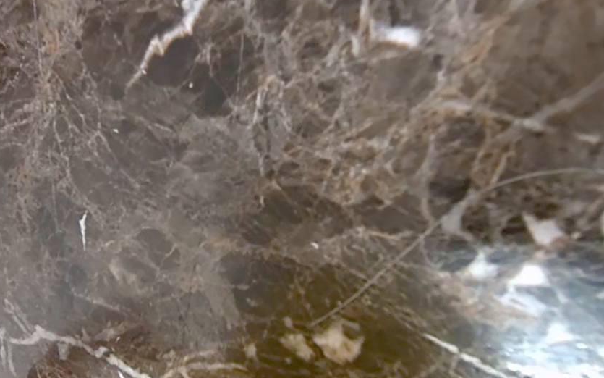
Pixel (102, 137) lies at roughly 16.5cm from the camera.
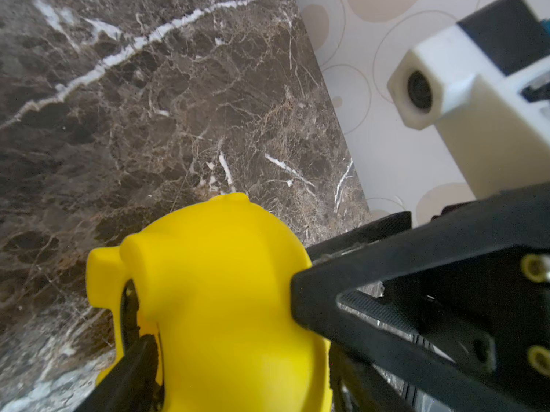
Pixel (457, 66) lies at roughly 11.4cm from the camera.
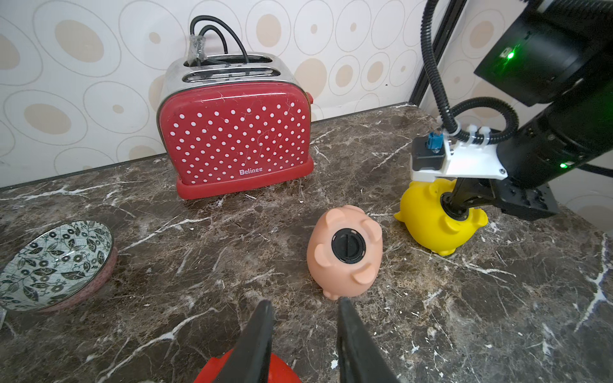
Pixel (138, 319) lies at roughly 29.1cm from the camera.
